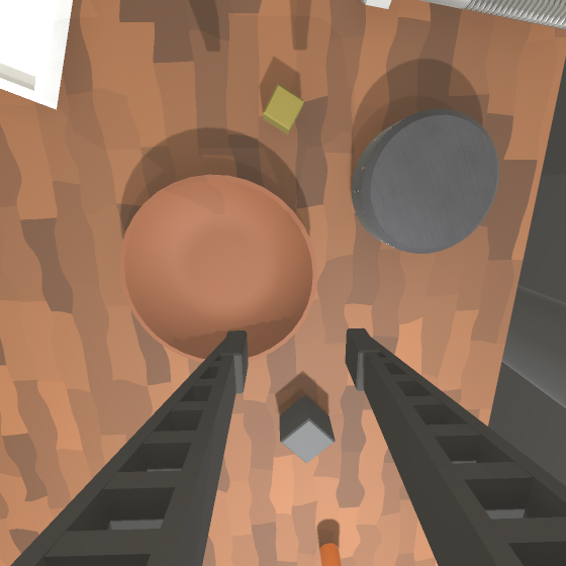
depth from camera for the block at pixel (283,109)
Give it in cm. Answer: Close to 18.6 centimeters.
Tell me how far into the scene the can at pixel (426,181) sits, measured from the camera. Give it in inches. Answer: Estimated at 7.3 inches.
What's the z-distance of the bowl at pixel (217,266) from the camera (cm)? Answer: I'd estimate 22.7 centimeters.
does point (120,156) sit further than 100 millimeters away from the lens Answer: yes
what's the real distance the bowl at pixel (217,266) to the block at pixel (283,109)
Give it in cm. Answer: It's about 11.2 centimeters.
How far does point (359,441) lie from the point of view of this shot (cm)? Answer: It's 28.1 centimeters away.
